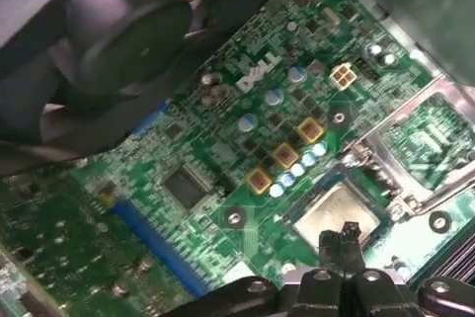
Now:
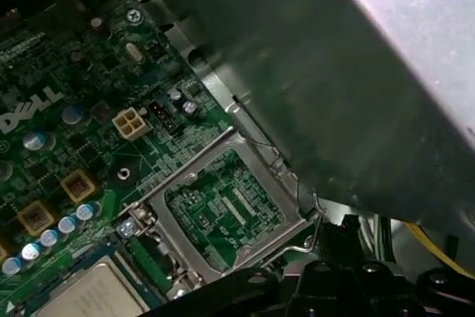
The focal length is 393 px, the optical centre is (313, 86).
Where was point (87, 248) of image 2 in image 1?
[322, 176]
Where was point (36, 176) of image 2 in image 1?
[274, 124]
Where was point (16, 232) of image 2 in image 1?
[269, 166]
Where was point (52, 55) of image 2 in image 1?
[267, 25]
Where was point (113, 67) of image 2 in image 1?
[315, 30]
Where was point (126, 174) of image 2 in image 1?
[341, 117]
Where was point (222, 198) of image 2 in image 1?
[421, 132]
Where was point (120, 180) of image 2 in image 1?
[337, 122]
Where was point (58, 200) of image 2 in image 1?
[294, 141]
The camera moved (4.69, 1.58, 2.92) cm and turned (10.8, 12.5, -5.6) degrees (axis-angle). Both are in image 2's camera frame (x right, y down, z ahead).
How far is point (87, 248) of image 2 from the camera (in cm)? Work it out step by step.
In image 1: (322, 176)
Lens distortion: small
With the camera's turn undone = (322, 176) rotated by (-10.8, -12.5, 5.6) degrees = (219, 258)
Shift in x = 219 − 87 = 132 px
Pixels from centre = 219 − 313 = -94 px
Depth = (focal length × move right − pixels from centre × move ahead) / shift = (393 × 4.69 − (-94) × 2.92) / 132 = (1843.17 − (-274.48)) / 132 = 2117.65 / 132 = 16.0 cm
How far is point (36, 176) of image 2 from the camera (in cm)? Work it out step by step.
In image 1: (274, 124)
Lens distortion: too large to triangulate
Estimated depth ≈ 15.8 cm
